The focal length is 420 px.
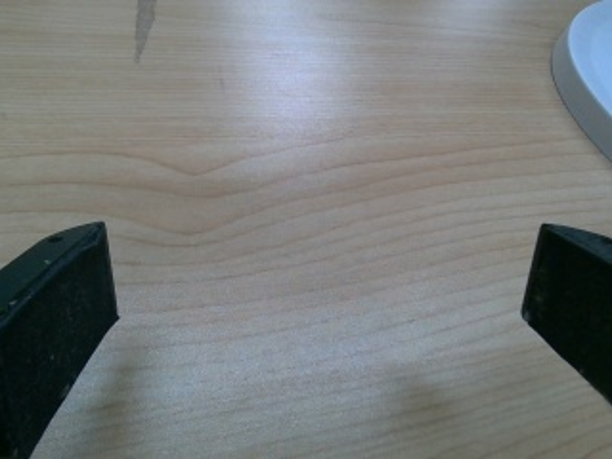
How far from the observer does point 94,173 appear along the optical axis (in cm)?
13.5

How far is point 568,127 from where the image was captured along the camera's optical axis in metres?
0.193

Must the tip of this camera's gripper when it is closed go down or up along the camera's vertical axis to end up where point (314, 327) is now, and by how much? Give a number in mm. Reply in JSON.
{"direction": "down", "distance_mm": 20}

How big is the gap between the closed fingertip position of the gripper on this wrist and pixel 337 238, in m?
0.024

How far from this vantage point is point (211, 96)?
0.166 meters

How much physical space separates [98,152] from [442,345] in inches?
5.03

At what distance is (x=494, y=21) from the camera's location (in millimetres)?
242

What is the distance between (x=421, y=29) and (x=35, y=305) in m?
0.226

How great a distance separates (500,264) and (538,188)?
0.045 meters

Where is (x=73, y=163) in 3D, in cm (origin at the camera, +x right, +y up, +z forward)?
(-7.9, 2.3, 13.5)

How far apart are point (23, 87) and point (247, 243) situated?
0.365 ft

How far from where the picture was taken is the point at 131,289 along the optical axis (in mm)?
114

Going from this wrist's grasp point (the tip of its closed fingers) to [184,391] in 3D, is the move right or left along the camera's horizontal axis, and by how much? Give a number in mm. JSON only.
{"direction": "left", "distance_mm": 31}

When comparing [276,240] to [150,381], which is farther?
[276,240]

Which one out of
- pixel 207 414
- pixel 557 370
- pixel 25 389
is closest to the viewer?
pixel 25 389

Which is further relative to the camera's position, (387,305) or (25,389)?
(387,305)

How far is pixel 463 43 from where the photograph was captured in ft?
0.731

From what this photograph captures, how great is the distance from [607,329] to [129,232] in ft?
0.383

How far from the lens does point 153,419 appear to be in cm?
9.6

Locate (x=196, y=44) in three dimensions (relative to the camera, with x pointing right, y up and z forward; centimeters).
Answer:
(-5.0, 8.4, 18.5)

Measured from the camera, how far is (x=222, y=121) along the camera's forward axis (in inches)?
6.25

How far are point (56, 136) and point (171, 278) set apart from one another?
0.238 feet

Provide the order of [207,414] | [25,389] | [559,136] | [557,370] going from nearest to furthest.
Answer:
[25,389] → [207,414] → [557,370] → [559,136]

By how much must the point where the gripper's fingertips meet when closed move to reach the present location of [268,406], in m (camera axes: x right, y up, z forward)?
(-0.010, -0.036, -0.011)

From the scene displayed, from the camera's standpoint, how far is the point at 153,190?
0.135 metres

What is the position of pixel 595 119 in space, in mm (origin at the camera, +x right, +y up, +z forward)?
(125, 48, 188)

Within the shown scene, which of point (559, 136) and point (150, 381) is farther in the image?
point (559, 136)
